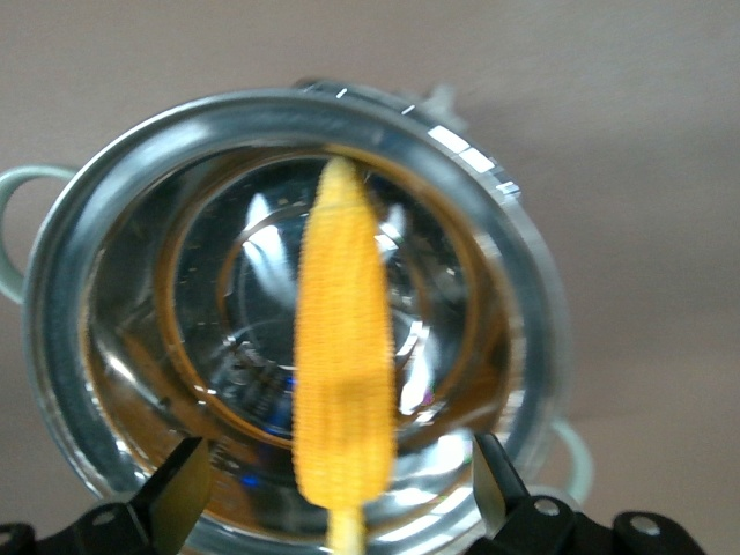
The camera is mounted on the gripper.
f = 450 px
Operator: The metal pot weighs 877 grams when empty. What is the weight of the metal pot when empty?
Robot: 877 grams
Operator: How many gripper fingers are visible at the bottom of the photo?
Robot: two
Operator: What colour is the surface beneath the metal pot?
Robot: brownish beige
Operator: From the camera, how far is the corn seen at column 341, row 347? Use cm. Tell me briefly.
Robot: Around 22.3 cm.
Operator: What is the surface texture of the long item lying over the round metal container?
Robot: bumpy rows of kernels
